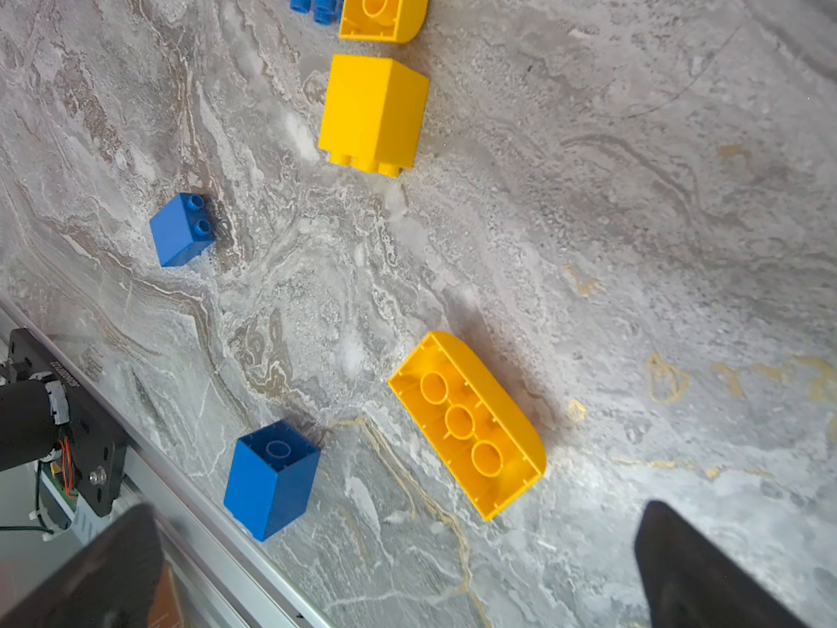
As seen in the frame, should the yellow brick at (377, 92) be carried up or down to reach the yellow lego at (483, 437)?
down

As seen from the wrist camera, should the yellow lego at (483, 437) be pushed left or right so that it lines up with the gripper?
left

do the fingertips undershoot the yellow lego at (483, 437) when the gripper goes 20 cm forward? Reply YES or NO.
NO

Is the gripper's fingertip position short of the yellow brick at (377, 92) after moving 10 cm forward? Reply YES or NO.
YES

